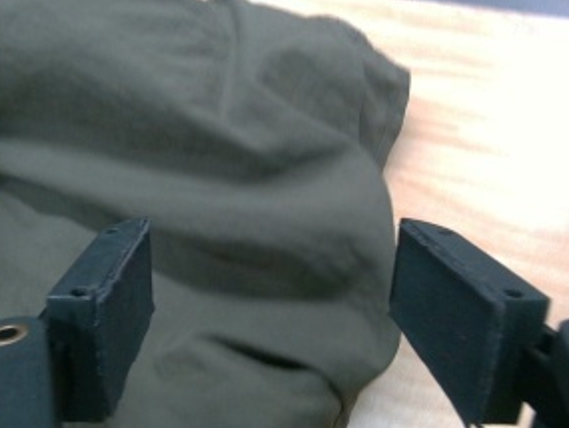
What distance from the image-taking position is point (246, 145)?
0.155m

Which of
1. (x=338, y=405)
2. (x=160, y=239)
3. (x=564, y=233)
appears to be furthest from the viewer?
(x=564, y=233)

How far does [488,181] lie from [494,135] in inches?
1.65

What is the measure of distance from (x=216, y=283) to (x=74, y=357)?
86 mm

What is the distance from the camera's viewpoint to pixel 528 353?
0.071m

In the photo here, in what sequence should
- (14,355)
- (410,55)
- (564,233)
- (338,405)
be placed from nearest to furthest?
(14,355) → (338,405) → (564,233) → (410,55)

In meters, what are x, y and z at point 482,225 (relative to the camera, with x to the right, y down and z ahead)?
(0.095, 0.005, 0.223)

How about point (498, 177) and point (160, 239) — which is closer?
point (160, 239)

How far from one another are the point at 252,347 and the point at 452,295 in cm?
6.9

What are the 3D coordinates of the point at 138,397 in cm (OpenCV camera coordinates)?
(-4.2, 5.3, 12.0)

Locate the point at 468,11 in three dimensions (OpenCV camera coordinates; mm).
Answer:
(152, -170, 384)

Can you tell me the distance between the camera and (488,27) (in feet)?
1.195

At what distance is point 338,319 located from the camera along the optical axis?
141 millimetres

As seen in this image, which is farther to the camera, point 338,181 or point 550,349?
point 338,181

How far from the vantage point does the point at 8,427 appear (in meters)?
0.045

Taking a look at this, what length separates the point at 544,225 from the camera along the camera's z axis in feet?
0.739

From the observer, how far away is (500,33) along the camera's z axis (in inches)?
14.08

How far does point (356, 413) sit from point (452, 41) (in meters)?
0.295

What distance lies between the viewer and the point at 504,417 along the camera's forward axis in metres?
0.074

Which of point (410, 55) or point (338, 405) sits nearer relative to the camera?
point (338, 405)

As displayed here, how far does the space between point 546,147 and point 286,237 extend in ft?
0.655

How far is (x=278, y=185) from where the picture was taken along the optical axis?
0.518ft

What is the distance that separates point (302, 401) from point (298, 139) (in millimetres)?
93
